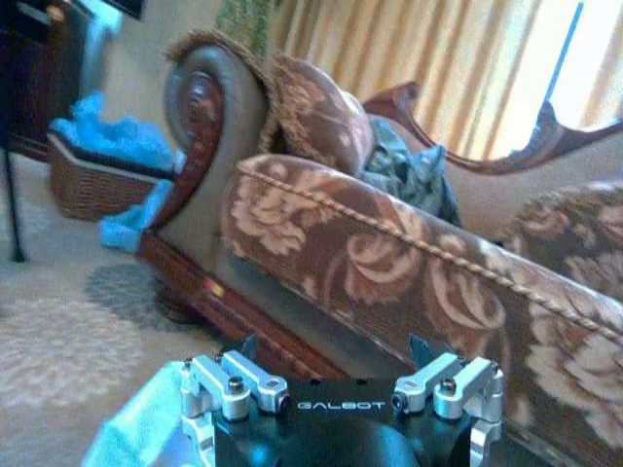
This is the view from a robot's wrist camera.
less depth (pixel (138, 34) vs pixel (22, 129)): pixel (22, 129)
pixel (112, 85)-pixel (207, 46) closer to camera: pixel (207, 46)
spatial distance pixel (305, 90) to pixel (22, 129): 1.62 meters
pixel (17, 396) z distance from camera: 0.56 meters
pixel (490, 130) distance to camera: 1.82 meters
